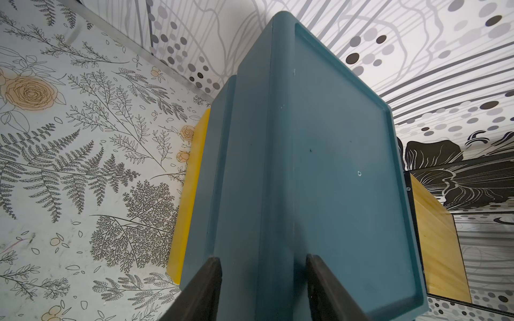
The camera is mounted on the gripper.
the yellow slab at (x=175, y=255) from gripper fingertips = 163 millimeters
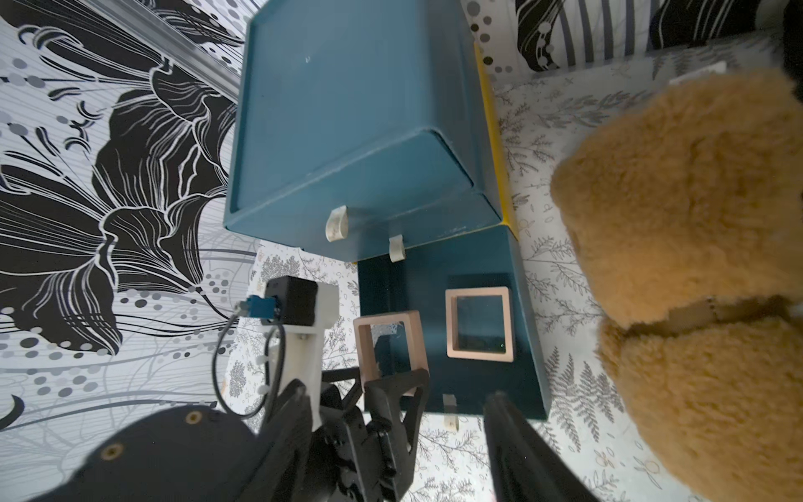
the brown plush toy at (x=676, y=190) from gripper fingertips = 179 millimeters
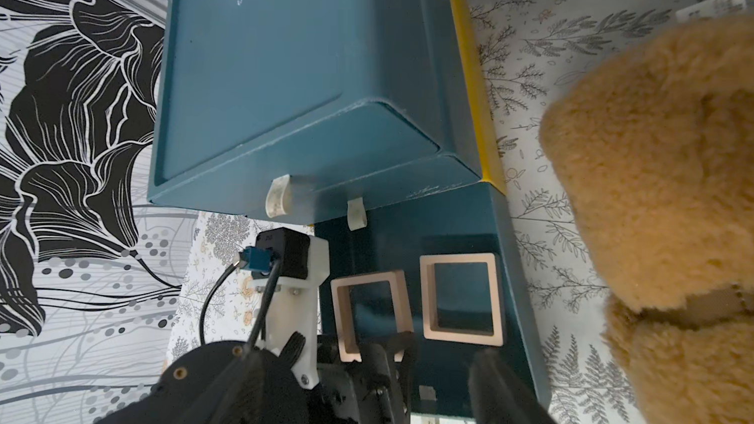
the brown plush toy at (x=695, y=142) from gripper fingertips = 163 millimeters
